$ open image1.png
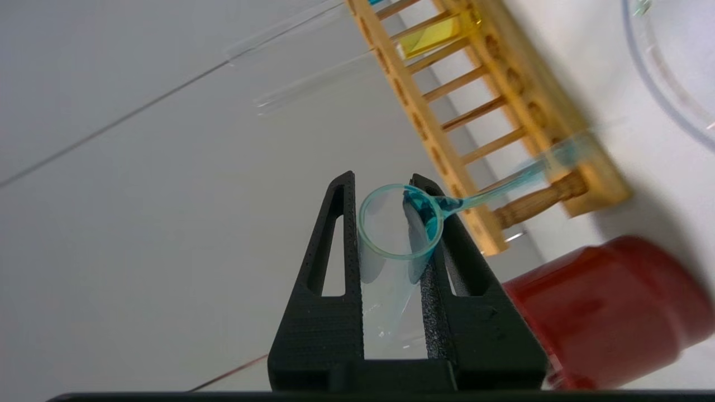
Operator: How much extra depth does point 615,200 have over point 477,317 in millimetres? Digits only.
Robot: 139
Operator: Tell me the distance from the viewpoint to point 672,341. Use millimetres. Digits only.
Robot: 195
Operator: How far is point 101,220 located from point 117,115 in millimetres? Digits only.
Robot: 159
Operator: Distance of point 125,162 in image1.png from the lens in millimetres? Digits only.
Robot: 521
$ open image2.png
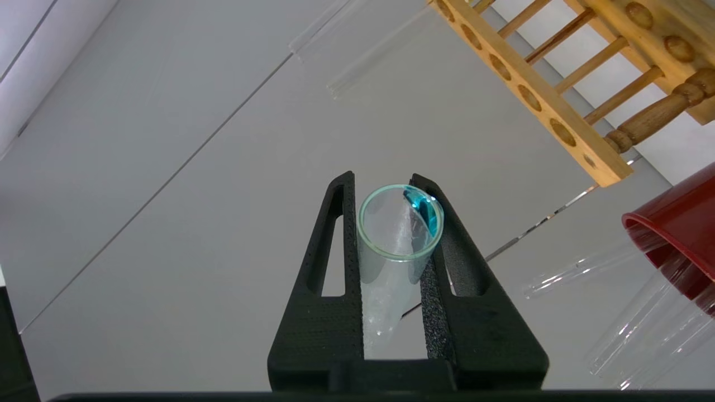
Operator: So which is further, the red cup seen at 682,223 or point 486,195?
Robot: point 486,195
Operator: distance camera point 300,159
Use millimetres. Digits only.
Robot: 523
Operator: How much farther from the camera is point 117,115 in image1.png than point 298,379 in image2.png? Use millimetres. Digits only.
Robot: 470
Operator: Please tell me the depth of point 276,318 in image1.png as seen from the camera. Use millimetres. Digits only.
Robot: 449
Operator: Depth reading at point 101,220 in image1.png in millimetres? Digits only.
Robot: 510
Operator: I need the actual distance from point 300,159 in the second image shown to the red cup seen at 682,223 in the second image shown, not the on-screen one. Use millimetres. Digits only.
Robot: 423
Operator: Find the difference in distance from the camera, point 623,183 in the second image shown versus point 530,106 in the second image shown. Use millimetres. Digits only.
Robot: 140
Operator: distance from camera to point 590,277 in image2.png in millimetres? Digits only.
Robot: 384
